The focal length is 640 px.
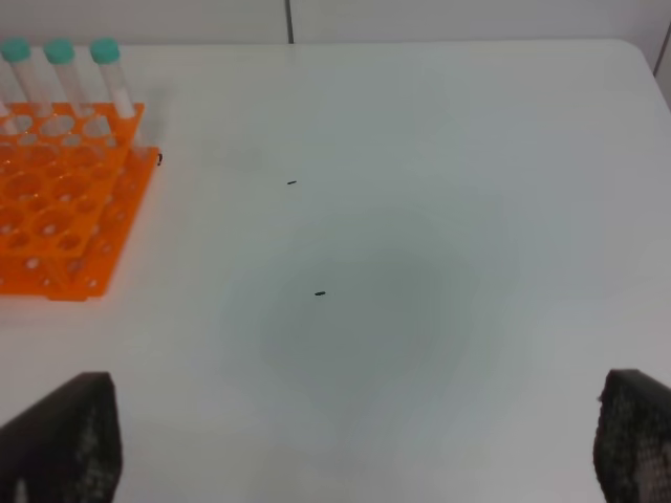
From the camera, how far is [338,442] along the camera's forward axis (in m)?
0.395

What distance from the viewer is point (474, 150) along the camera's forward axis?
1.874ft

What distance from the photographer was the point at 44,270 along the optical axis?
476 millimetres

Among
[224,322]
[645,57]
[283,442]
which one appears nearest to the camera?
[283,442]

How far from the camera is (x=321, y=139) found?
587 mm

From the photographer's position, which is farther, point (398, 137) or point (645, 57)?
point (645, 57)

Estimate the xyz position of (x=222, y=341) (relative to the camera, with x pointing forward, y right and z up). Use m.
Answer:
(0.446, -0.080, -0.062)

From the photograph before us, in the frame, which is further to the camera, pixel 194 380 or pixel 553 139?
pixel 553 139

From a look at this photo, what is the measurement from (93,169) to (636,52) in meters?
0.547

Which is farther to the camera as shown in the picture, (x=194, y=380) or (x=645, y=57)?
(x=645, y=57)

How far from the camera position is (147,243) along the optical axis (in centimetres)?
50.8

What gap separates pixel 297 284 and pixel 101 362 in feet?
0.477

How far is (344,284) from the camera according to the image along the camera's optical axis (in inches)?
18.74

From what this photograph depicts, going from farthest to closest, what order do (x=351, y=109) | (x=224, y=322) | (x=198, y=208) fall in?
(x=351, y=109), (x=198, y=208), (x=224, y=322)

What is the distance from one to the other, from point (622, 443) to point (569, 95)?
0.573 m

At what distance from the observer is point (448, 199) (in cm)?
53.1

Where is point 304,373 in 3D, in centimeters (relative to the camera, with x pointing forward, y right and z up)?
(42.7, -2.2, -8.1)

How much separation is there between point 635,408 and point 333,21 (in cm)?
65.5

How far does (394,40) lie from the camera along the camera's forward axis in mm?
706

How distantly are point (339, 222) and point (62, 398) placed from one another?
42.3 cm

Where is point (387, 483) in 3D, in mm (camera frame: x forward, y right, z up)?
(378, 29, -136)

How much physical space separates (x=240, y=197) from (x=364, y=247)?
119mm

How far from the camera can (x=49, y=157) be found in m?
0.502
